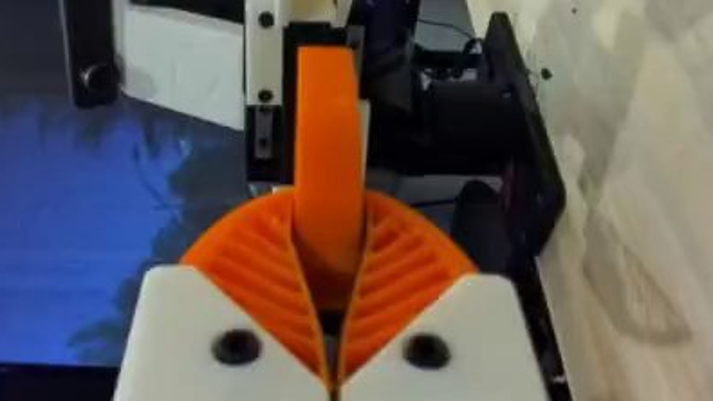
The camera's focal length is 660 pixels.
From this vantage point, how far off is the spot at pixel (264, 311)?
12.5 centimetres.

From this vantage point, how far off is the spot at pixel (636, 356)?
33.6 centimetres.

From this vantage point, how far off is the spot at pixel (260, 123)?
35.1 centimetres.

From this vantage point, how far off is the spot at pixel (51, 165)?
282.1 centimetres.

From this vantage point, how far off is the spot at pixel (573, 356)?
40.9 centimetres.

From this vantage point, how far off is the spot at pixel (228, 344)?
11.3 centimetres.

